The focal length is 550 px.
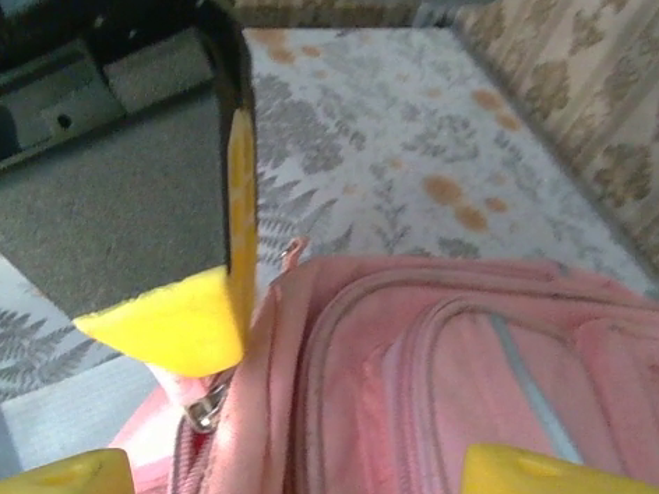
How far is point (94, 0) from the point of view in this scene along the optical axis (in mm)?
81

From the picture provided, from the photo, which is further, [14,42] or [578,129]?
[578,129]

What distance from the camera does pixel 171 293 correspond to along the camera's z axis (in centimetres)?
10.8

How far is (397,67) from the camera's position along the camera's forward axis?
2.147ft

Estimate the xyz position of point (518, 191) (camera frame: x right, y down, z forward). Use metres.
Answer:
(0.188, -0.055, 0.560)

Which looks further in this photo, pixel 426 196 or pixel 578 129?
pixel 578 129

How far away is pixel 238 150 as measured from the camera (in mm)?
120

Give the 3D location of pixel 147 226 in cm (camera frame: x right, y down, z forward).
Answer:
(-3.6, -0.4, 10.5)

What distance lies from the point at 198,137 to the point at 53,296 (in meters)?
0.045

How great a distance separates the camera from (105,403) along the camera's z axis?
31.8cm

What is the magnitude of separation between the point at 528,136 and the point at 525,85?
3.91 inches

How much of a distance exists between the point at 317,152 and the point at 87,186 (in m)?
0.433

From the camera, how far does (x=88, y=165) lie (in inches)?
4.00

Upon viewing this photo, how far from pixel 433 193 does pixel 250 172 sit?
1.347ft

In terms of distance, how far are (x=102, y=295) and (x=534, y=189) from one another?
0.531 meters

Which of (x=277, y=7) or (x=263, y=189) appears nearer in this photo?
(x=263, y=189)

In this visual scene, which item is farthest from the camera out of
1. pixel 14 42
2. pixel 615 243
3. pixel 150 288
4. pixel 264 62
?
pixel 264 62

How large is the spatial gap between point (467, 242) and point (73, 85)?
43.2cm

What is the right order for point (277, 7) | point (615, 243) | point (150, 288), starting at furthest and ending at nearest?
point (277, 7) → point (615, 243) → point (150, 288)

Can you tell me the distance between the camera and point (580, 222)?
55.4 centimetres

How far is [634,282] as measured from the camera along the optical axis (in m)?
0.516

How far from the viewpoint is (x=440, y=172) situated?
1.807 ft

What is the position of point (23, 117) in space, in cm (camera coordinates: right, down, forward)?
(-6.1, -2.6, 10.4)
